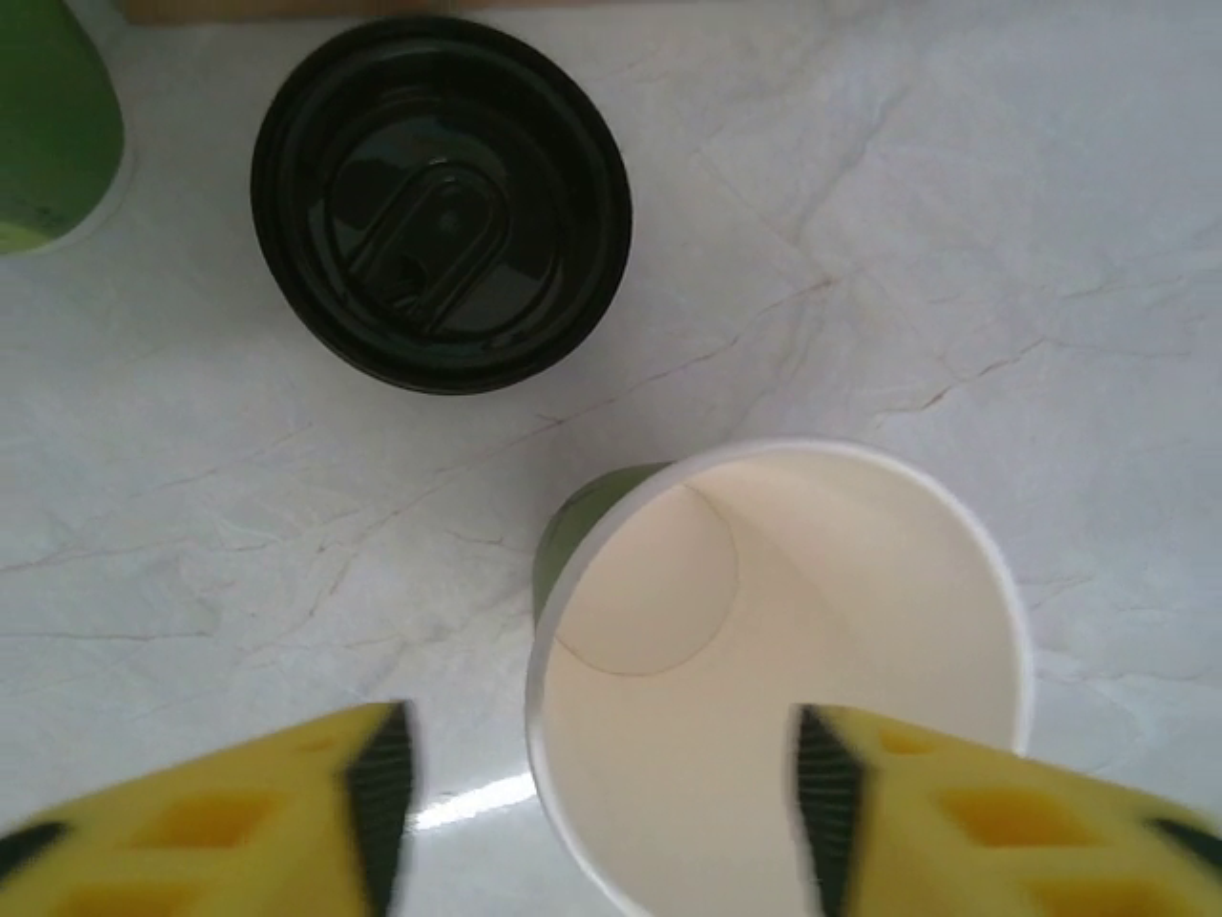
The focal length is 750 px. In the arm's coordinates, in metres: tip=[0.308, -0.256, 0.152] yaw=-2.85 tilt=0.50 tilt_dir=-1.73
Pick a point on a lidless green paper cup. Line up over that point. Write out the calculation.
Lidless green paper cup: at (783, 669)
Spot straight below the gripper: (499, 577)
Error right in the image ≈ 0.075 m
Error up in the image ≈ -0.024 m
Image right, in the arm's axes = (cos(yaw), sin(yaw)) = (cos(-2.85), sin(-2.85)) = (-0.958, -0.287)
Image up, in the arm's axes = (-sin(yaw), cos(yaw)) = (0.287, -0.958)
Move = error right × image right + error up × image up = 0.075 × (-0.958, -0.287) + (-0.024) × (0.287, -0.958) = (-0.079, 0.001) m
Target = tip + move = (0.308, -0.256) + (-0.079, 0.001) = (0.229, -0.255) m
Distance to move = √((-0.079)² + 0.001²) = 0.079 m
Lined up to begin with (within 0.02 m)? 0.079 ≥ 0.02, so no
